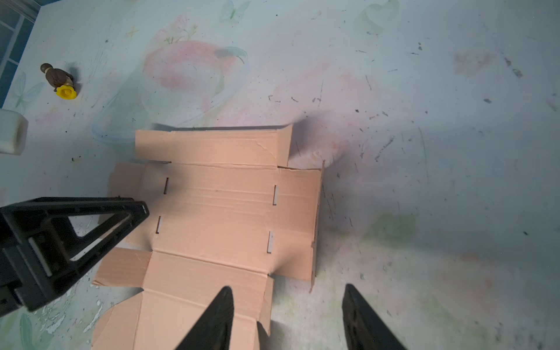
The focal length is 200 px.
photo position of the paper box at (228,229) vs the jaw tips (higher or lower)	higher
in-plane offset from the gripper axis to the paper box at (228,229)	left: 59mm; down: 52mm
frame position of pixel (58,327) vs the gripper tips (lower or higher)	lower
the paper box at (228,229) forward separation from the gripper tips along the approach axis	111mm
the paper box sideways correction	left: 59mm
